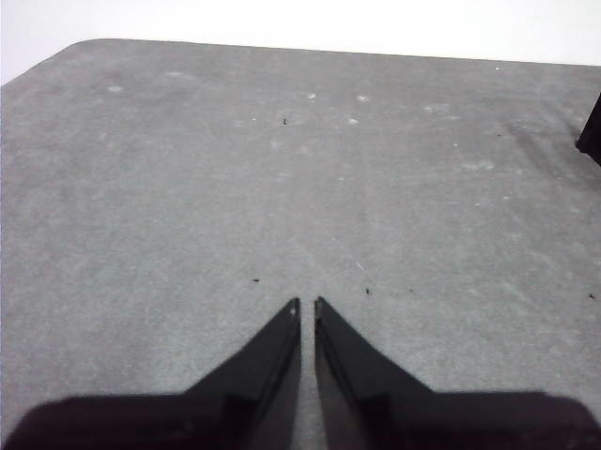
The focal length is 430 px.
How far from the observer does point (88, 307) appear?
0.834 feet

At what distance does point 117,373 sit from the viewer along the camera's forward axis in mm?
221

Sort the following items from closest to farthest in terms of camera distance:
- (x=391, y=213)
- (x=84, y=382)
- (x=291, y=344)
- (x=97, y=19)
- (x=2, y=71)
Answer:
(x=291, y=344)
(x=84, y=382)
(x=391, y=213)
(x=97, y=19)
(x=2, y=71)

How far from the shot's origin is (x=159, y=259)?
11.43 inches

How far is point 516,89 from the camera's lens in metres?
0.585

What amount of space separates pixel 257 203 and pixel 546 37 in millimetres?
593

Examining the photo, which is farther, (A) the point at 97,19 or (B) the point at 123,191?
(A) the point at 97,19

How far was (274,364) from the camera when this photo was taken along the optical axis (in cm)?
8.9

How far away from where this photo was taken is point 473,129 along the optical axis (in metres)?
0.475

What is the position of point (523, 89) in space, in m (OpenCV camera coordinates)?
(0.295, -0.187, 0.586)

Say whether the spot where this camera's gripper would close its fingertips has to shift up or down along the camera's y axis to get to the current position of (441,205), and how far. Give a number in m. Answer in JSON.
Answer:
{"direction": "up", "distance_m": 0.043}

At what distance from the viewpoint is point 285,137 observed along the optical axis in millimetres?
443

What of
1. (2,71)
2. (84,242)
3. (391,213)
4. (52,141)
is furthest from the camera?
(2,71)

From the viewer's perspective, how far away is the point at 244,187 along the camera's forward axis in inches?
14.31

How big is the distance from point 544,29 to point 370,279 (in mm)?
603

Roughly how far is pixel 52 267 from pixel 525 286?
1.022 ft

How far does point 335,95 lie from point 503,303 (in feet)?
1.164

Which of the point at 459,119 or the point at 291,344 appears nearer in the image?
the point at 291,344

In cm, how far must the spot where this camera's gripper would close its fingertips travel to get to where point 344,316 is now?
13.0

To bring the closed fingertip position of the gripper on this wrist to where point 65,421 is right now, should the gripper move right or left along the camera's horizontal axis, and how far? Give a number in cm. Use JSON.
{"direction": "left", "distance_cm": 3.0}

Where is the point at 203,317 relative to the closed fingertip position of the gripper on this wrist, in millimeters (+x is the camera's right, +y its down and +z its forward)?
(-61, 28, 120)

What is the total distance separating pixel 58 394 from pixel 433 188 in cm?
30.8

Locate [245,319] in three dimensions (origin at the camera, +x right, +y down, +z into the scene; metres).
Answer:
(-0.037, 0.056, 0.253)

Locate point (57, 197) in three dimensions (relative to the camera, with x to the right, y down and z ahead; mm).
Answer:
(-198, -22, 340)

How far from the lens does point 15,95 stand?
49.5 centimetres

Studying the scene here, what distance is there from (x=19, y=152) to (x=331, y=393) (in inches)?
16.26

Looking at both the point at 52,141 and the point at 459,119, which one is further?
the point at 459,119
